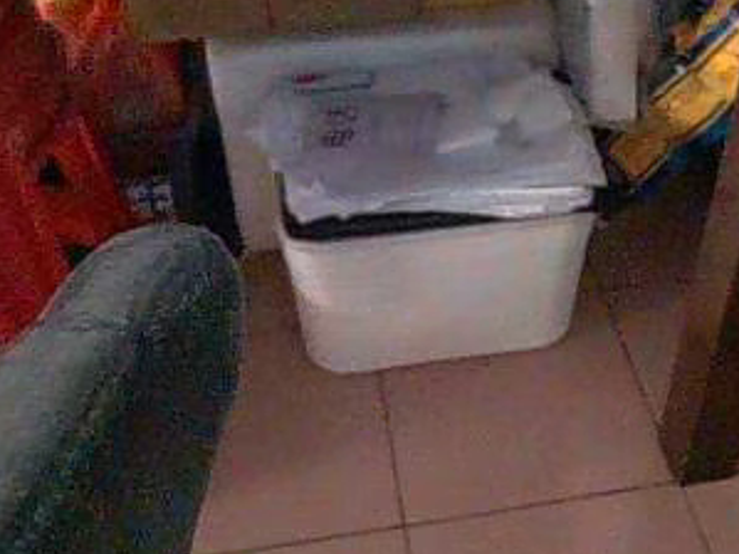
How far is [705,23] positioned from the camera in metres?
0.94

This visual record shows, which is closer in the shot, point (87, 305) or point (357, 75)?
point (87, 305)

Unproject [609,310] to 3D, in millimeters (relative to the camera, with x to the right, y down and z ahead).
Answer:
(285, 39, 1163)

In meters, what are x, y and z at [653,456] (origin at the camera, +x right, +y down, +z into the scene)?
(0.292, 0.183, 1.006)

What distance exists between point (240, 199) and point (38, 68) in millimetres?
389

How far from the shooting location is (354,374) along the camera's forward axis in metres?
1.12

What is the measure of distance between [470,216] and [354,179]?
11.4cm

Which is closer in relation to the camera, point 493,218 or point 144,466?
point 144,466

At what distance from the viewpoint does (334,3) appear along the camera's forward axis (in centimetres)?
106.9

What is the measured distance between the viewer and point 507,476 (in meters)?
1.00

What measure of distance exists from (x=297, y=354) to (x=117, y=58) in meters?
0.38

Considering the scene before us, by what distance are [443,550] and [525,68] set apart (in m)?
0.50

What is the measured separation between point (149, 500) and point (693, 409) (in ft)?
2.92

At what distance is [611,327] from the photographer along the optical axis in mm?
1140

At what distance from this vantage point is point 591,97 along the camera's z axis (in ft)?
3.44

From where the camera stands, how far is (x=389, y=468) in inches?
40.37

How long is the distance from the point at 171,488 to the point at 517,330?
102.2 cm

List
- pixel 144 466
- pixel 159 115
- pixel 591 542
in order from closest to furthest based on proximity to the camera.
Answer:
1. pixel 144 466
2. pixel 591 542
3. pixel 159 115

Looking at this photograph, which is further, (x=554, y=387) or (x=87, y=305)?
(x=554, y=387)

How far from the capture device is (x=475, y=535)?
961 mm

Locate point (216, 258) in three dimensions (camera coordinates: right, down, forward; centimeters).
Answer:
(-1.4, -0.2, 9.8)

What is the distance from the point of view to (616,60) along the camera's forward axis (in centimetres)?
102.9

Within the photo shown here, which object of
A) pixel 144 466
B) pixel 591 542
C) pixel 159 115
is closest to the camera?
pixel 144 466
